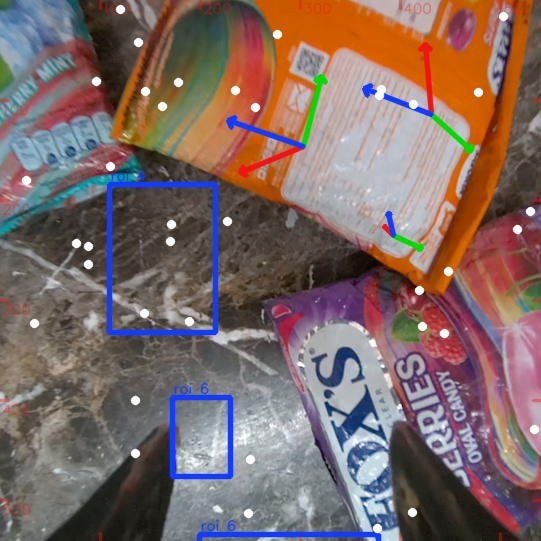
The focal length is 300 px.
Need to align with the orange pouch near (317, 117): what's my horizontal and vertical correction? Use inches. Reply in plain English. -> Go 1 in to the right and 3 in up.
